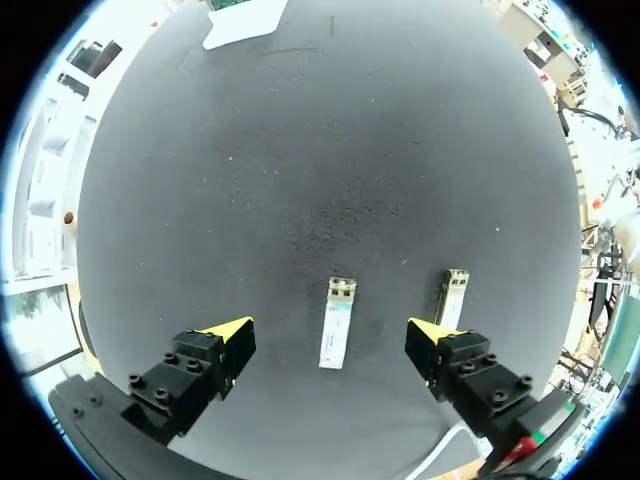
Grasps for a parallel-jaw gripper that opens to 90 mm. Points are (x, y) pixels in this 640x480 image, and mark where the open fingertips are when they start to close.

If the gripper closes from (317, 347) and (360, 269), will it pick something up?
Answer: No

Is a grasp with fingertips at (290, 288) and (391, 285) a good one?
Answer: Yes

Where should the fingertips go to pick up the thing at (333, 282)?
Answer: [[305, 319], [366, 326]]

